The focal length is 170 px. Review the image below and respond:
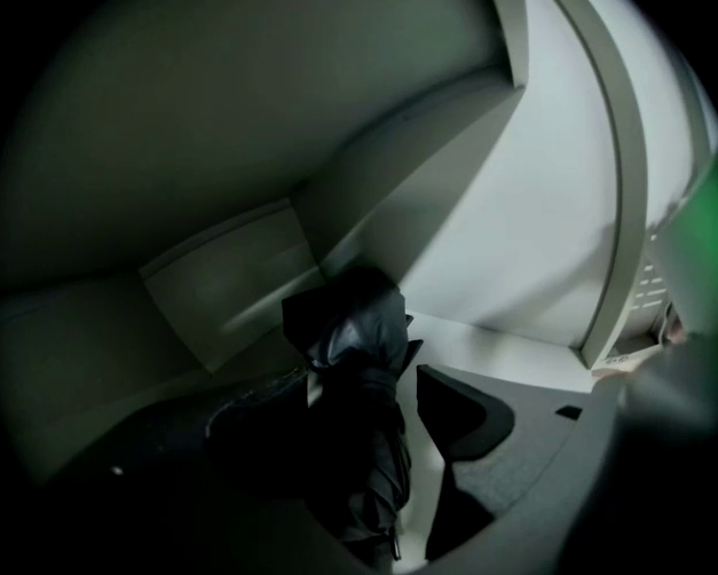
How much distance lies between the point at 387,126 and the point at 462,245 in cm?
11.9

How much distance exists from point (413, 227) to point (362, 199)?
67 mm

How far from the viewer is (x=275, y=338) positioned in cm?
27.2

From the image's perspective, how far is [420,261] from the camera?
0.555 feet

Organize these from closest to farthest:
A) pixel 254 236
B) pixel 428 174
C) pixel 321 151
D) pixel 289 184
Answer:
pixel 428 174 < pixel 321 151 < pixel 289 184 < pixel 254 236

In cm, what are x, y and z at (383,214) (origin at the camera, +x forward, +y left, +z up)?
(17.0, -2.5, 7.6)

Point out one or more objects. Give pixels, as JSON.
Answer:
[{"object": "folded black umbrella", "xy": [355, 336]}]

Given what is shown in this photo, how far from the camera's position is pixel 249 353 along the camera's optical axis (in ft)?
0.838

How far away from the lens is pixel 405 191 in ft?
0.452

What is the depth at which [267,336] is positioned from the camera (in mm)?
285

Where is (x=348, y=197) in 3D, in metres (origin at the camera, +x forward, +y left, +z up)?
(0.189, 0.012, 0.106)

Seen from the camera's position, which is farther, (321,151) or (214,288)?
(214,288)

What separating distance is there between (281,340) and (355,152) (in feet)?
0.917

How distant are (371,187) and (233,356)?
1.115ft

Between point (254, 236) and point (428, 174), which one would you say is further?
point (254, 236)

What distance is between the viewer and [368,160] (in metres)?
0.145

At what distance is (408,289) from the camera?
20.5 centimetres

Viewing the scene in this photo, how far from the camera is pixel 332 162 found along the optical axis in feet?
0.579
